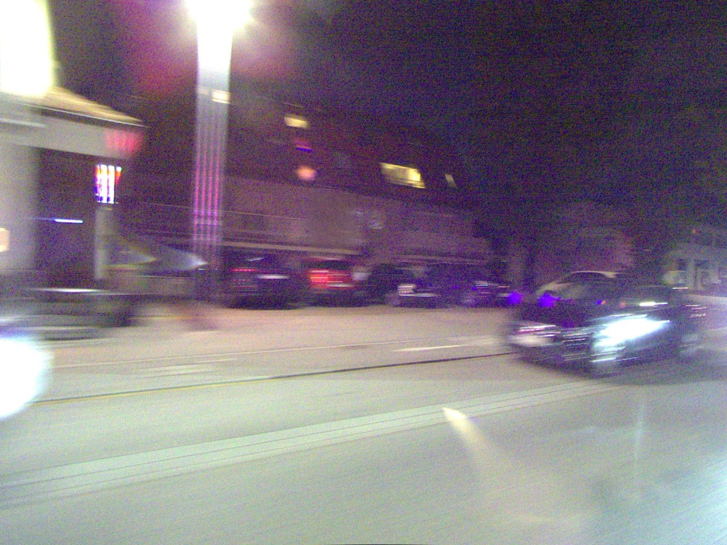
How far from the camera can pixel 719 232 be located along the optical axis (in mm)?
42641

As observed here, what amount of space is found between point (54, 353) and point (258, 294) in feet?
18.4

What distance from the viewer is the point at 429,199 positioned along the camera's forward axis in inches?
984

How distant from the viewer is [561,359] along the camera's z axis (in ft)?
21.6

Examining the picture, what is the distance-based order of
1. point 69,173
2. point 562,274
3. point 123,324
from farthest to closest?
point 562,274 → point 69,173 → point 123,324

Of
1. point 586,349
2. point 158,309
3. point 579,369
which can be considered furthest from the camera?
point 158,309

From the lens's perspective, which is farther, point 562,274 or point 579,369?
point 562,274

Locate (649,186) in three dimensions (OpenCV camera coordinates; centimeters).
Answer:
(1377, -399, 2105)

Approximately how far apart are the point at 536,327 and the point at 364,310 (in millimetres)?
6554

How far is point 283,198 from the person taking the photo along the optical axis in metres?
21.5

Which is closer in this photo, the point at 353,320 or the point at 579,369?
the point at 579,369

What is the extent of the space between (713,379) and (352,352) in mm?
5444

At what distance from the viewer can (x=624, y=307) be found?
6.96 m

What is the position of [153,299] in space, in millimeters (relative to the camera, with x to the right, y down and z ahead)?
(-6227, 757, 13584)

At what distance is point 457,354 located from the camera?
7.50 meters

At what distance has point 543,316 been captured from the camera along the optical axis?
22.6 feet

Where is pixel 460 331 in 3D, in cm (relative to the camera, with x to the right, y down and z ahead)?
(214, 126, 978)

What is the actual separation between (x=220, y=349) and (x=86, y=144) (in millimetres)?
4091

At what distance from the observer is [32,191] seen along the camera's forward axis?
8951 millimetres

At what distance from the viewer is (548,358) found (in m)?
6.63

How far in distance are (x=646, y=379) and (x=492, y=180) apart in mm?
16128

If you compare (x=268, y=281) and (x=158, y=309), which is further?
(x=268, y=281)

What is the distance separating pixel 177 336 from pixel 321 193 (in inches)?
607
